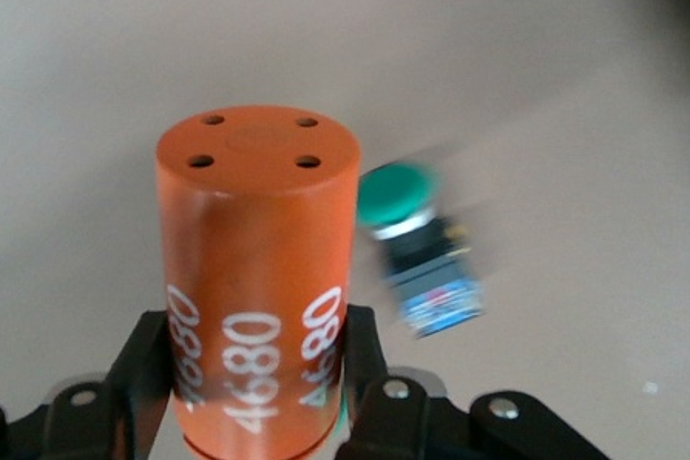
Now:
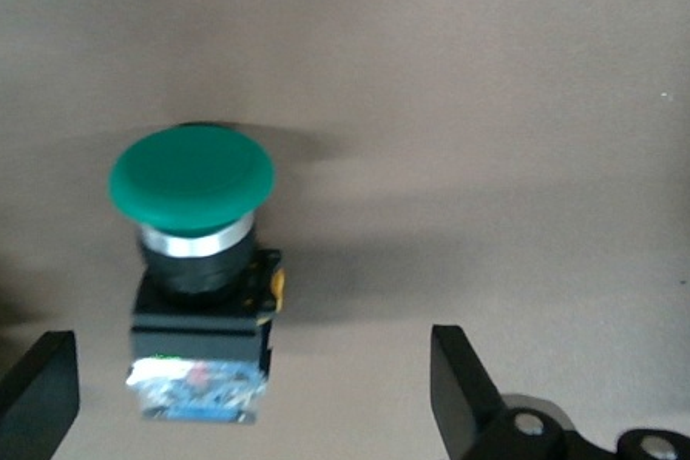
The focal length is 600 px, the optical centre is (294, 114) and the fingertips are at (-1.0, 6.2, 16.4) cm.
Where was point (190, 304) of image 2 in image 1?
[413, 260]
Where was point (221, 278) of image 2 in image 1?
[422, 239]
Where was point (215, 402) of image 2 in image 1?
[454, 310]
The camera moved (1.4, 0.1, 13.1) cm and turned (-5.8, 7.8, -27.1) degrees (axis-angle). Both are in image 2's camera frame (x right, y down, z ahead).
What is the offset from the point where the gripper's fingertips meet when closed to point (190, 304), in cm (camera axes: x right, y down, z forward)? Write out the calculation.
Match in image 1: (413, 260)
Lens distortion: small
With the camera's turn undone = (413, 260) rotated by (5.8, -7.8, 27.1) degrees = (268, 216)
Parallax in y = 216 − 304 = -88 px
Pixels from centre = 216 − 114 = 102 px
Depth = (focal length × move down − pixels from centre × move ahead) / parallax = (600 × 0.1 − 102 × 13.1) / (-88) = (60 − 1336.2) / (-88) = -1276.2 / (-88) = 14.5 cm
Right of the camera = (x − centre x) × depth / focal length = (190 − 294) × 14.5 / 600 = -2.5 cm
Down from the camera = (y − centre y) × depth / focal length = (304 − 114) × 14.5 / 600 = 4.6 cm
Offset = (right, down, depth) − fingertips = (-2.5, 4.6, 14.5) − (-1.0, 6.2, 16.4) = (-1.5, -1.6, -1.9) cm
Would the fingertips close on that exact spot? maybe
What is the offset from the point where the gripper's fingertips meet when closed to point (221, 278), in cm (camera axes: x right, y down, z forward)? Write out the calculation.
Match in image 1: (422, 239)
Lens distortion: small
With the camera's turn undone = (422, 239) rotated by (5.8, -7.8, 27.1) degrees = (285, 202)
Parallax in y = 202 − 278 = -76 px
Pixels from centre = 202 − 114 = 88 px
Depth = (focal length × move down − pixels from centre × move ahead) / parallax = (600 × 0.1 − 88 × 13.1) / (-76) = (60 − 1152.8) / (-76) = -1092.8 / (-76) = 14.4 cm
Right of the camera = (x − centre x) × depth / focal length = (221 − 294) × 14.4 / 600 = -1.8 cm
Down from the camera = (y − centre y) × depth / focal length = (278 − 114) × 14.4 / 600 = 3.9 cm
Offset = (right, down, depth) − fingertips = (-1.8, 3.9, 14.4) − (-1.0, 6.2, 16.4) = (-0.8, -2.3, -2.0) cm
Would the fingertips close on that exact spot? no
